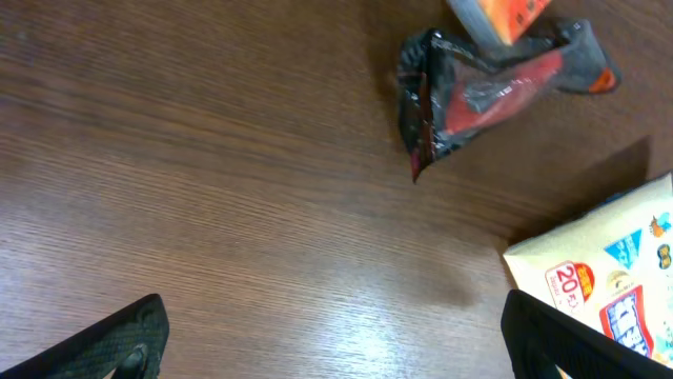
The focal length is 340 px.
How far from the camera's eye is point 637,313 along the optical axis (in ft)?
0.835

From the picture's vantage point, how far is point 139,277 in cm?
19.4

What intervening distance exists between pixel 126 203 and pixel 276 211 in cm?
7.9

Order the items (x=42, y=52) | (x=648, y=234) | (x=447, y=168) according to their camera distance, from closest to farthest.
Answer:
1. (x=42, y=52)
2. (x=447, y=168)
3. (x=648, y=234)

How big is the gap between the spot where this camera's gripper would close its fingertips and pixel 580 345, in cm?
5.7

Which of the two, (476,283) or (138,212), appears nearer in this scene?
(138,212)

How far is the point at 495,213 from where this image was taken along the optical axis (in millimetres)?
236

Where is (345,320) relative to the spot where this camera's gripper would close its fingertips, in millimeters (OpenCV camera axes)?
(6, 55, 138)

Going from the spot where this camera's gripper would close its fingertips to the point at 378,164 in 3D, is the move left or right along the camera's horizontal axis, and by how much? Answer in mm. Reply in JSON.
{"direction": "right", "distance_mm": 25}

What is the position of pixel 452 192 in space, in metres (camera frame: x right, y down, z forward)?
(0.075, 0.001, 0.223)

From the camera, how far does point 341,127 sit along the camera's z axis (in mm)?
196

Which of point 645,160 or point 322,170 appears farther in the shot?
point 645,160

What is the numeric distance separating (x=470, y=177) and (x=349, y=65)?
0.350 feet

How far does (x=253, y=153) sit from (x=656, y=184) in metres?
0.281

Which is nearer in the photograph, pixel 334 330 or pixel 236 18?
pixel 236 18

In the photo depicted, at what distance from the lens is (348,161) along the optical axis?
20.2cm

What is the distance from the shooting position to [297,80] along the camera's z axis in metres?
0.183

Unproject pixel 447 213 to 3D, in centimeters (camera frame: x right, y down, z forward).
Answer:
(7.3, 1.5, 22.7)

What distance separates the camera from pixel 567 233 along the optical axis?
23.2cm

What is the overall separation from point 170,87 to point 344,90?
3.54 inches

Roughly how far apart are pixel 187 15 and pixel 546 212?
0.258m

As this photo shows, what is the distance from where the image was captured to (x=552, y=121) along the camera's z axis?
0.739 ft

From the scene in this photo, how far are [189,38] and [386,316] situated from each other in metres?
0.208

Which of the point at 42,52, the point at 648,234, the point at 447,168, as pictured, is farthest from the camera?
the point at 648,234

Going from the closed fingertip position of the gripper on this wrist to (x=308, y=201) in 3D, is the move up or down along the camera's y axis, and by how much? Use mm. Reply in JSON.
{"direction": "up", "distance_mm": 27}

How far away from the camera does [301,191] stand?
201 mm

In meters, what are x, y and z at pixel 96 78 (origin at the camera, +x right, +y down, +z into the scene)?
(-0.117, -0.054, 0.163)
